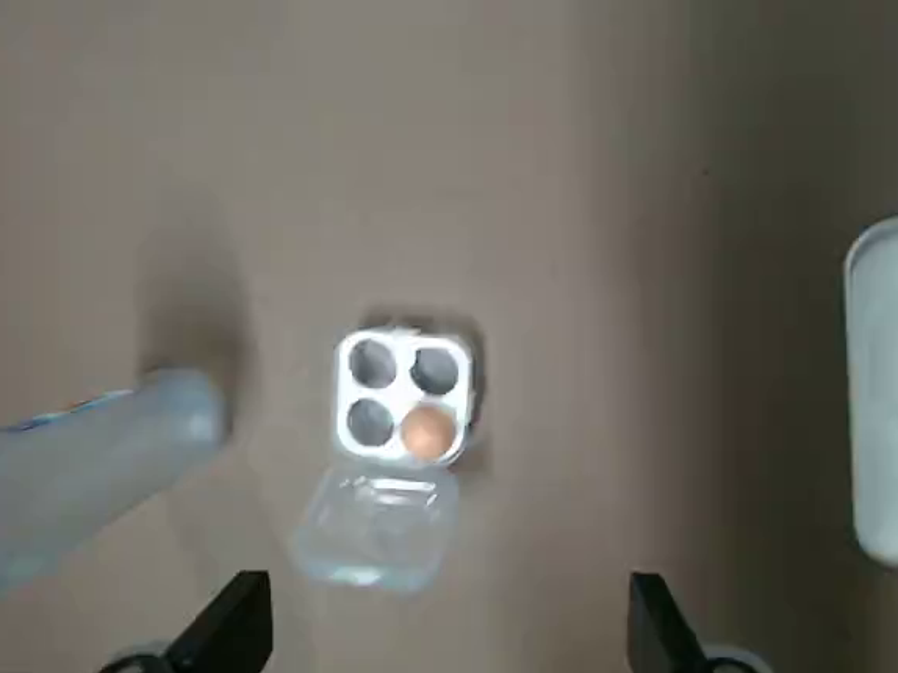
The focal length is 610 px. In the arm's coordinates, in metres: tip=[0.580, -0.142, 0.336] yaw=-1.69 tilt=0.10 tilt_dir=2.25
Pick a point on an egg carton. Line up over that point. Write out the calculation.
Egg carton: at (398, 399)
Going straight down, the gripper lands at: (511, 365)
Gap right in the image ≈ -0.087 m
Gap up in the image ≈ -0.023 m
Image right, in the arm's axes = (cos(yaw), sin(yaw)) = (cos(-1.69), sin(-1.69)) = (-0.119, -0.993)
Image up, in the arm's axes = (-sin(yaw), cos(yaw)) = (0.993, -0.119)
Move = gap right * image right + gap up * image up = -0.087 * (-0.119, -0.993) + (-0.023) * (0.993, -0.119) = (-0.012, 0.089) m
New position = tip + move = (0.580, -0.142) + (-0.012, 0.089) = (0.568, -0.053) m
Distance to move = sqrt((-0.012)^2 + 0.089^2) = 0.090 m
Lined up already (within 0.02 m)? 0.090 >= 0.02, so no
